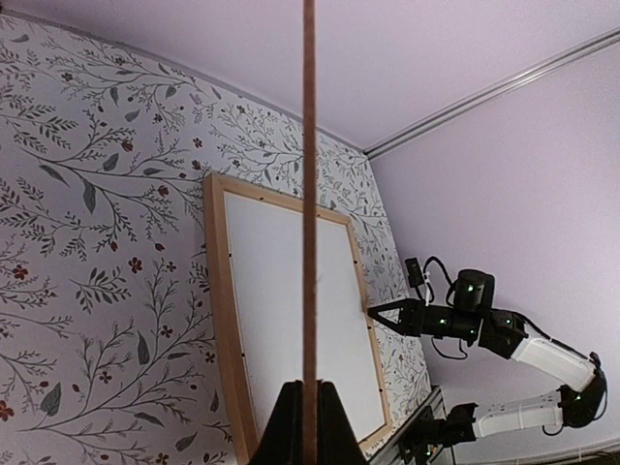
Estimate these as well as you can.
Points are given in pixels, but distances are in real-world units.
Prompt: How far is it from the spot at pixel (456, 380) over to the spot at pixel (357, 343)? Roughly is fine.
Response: 45 centimetres

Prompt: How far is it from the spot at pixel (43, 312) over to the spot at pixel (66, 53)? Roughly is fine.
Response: 32 centimetres

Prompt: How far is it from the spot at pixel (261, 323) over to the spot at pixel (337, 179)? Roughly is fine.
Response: 43 centimetres

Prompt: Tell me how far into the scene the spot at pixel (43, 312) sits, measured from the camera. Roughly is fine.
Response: 23 centimetres

